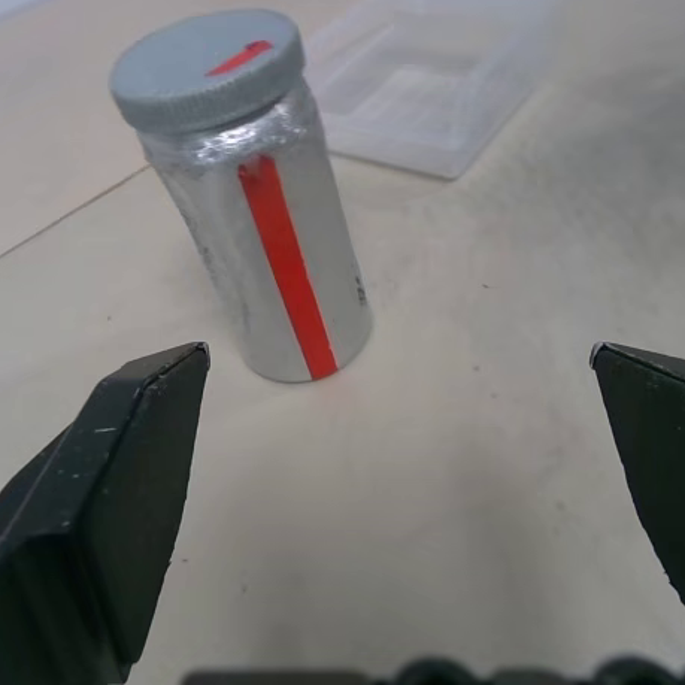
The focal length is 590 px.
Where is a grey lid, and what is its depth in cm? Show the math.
Pixel: (205, 72)
Endpoints: (113, 96), (302, 44)
Apparent size = √((302 - 113)² + (96 - 44)²) = 196 px
True size ≈ 4.7 cm
Depth = focal length · true size / apparent size = 590 · 4.7 / 196 = 14.1 cm
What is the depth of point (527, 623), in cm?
14.7
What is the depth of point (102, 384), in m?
0.078
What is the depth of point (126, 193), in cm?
31.5
